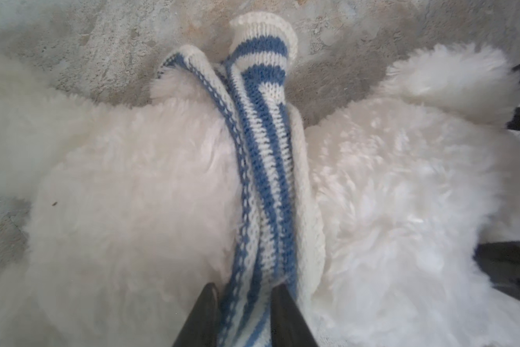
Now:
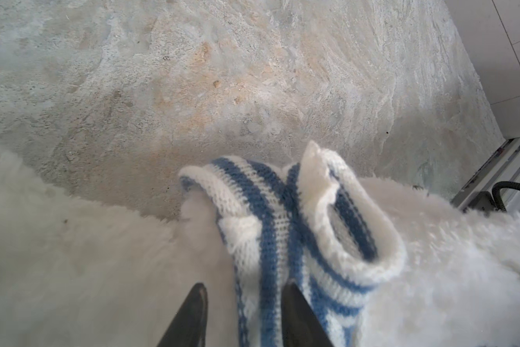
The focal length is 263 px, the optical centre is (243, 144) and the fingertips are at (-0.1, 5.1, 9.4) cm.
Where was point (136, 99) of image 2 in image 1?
[159, 34]
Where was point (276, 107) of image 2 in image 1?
out of view
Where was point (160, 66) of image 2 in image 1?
out of view
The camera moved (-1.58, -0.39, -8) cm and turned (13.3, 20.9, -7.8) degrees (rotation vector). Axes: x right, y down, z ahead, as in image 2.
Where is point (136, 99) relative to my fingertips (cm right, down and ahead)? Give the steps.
In image 1: (159, 34)
Lens distortion: small
Without the rotation = (159, 34) rotated by (-13.3, -20.9, 7.8) degrees = (61, 69)
Parallax in x = 61 - 136 = -75 px
Pixels from centre = 61 - 243 = -182 px
Depth = (focal length * move right - pixels from centre * move ahead) / parallax = (263 * (-1.58) - (-182) * (-8)) / (-75) = (-415.54 - 1456) / (-75) = -1871.54 / (-75) = 25.0 cm
Right of the camera ~ -10.2 cm
Down from the camera ~ -4.0 cm
From the fingertips = (right, down, depth) - fingertips = (-10.2, -4.0, 25.0) - (-0.1, 5.1, 9.4) = (-10.1, -9.1, 15.6) cm
Would closing now pinch that exact spot? no
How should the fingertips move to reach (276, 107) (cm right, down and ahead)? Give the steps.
In image 1: out of view, so can't triangulate
Depth by eye ~ 31.0 cm
Right of the camera ~ 3.9 cm
Down from the camera ~ -4.1 cm
From the fingertips = (right, down, depth) - fingertips = (3.9, -4.1, 31.0) - (-0.1, 5.1, 9.4) = (4.0, -9.2, 21.6) cm
Would closing now pinch that exact spot? no
